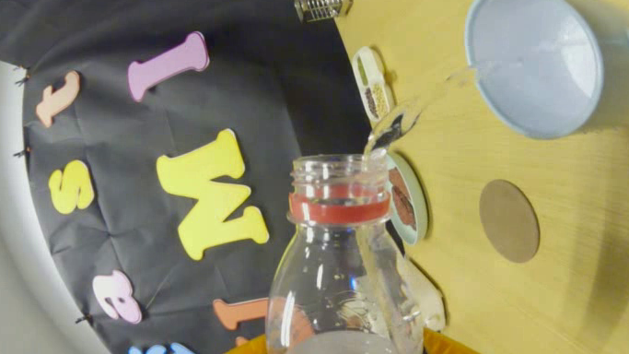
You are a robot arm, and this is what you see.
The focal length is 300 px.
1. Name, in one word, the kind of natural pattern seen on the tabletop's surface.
Woodgrain.
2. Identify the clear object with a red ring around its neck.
It is a transparent plastic bottle.
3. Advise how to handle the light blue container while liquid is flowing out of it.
Keep a steady grip and tilt it slowly so the stream stays aimed at the opening and doesn't spill.
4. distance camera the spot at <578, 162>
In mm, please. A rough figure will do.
161mm
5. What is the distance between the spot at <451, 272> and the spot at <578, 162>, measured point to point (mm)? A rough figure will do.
460mm
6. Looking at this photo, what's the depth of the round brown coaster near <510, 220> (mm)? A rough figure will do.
286mm
